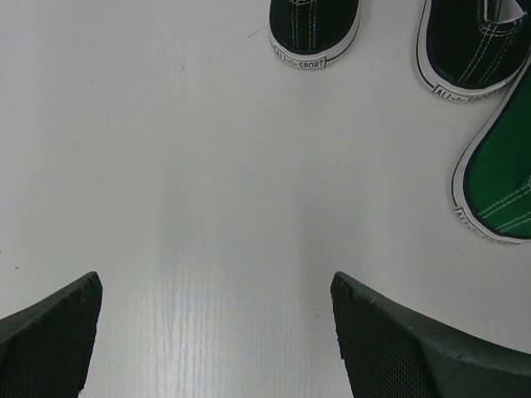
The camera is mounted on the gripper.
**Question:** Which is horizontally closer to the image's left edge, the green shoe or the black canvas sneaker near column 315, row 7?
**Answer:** the black canvas sneaker

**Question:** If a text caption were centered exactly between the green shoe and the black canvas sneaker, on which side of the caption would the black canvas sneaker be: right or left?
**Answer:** left

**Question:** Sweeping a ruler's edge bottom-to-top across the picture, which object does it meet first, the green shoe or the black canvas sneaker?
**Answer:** the green shoe

